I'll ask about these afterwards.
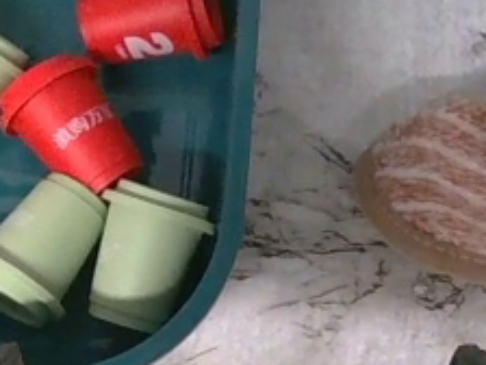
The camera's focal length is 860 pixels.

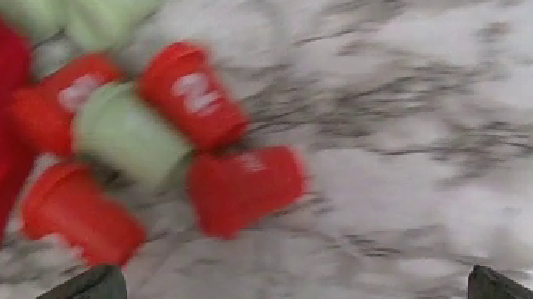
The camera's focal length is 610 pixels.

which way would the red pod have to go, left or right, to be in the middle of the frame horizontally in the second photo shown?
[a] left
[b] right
b
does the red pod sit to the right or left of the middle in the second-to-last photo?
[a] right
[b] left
b
